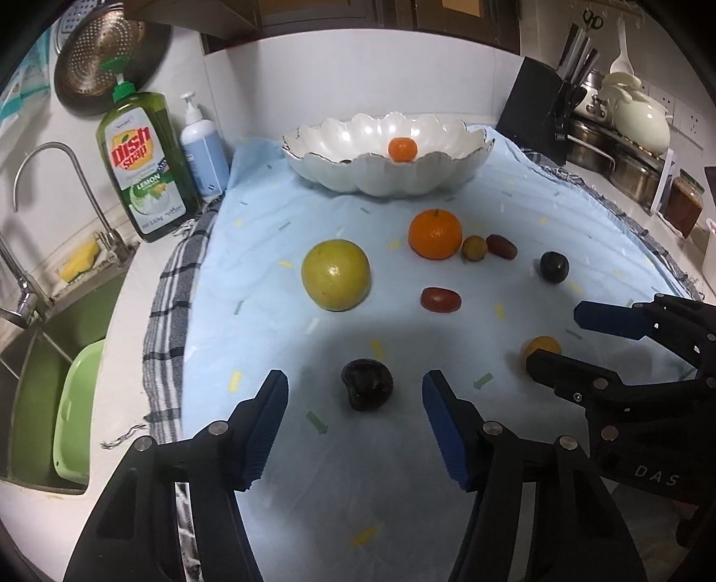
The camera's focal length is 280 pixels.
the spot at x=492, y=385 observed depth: 14.7 centimetres
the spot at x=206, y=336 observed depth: 18.7 centimetres
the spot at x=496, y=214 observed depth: 27.0 centimetres
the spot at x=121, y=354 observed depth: 18.7 centimetres
